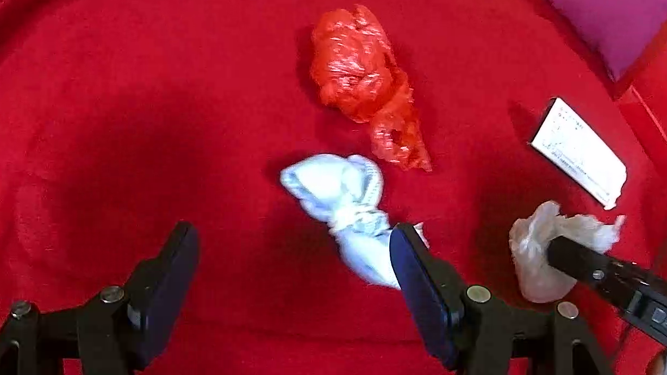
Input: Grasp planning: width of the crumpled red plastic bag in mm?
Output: 50 millimeters
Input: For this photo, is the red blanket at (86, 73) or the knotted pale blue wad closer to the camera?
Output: the knotted pale blue wad
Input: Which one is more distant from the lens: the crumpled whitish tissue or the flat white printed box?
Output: the flat white printed box
